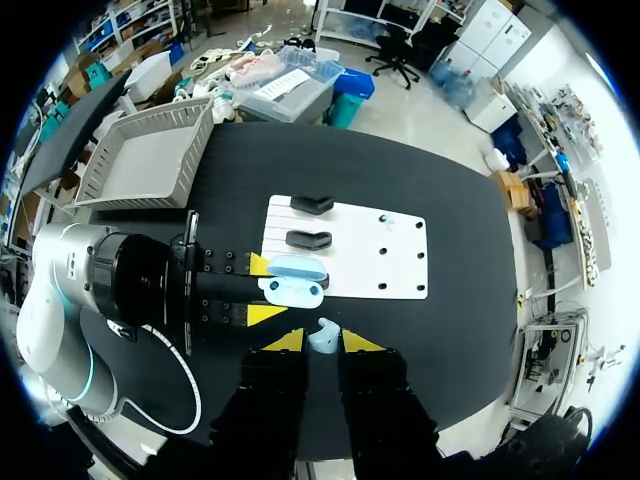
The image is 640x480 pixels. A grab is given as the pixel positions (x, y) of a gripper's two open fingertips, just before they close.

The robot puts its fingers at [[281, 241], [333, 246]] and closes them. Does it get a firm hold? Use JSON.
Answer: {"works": true}

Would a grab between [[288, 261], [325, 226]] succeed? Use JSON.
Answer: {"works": false, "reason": "blocked"}

